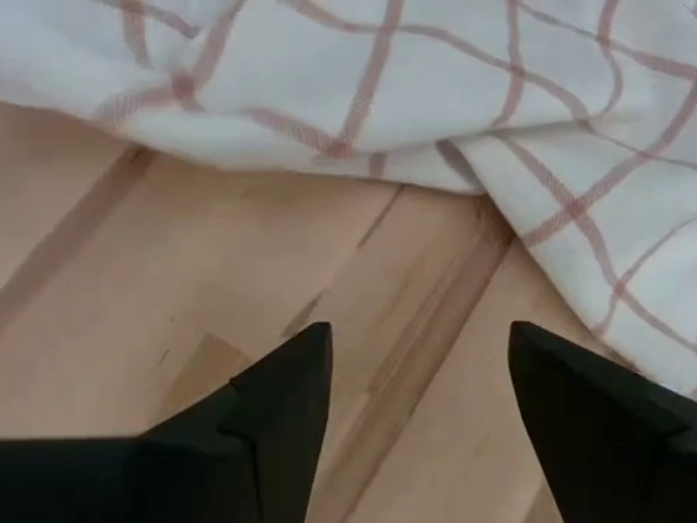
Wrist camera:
Project the fingertip-to-cloth at (x=626, y=198) vector onto the approach axis: how long is it (cm)? No need to be exact.
=> 14 centimeters.
With respect to the gripper, is the cloth at (x=626, y=198) located on the left or on the right?
=> Right.
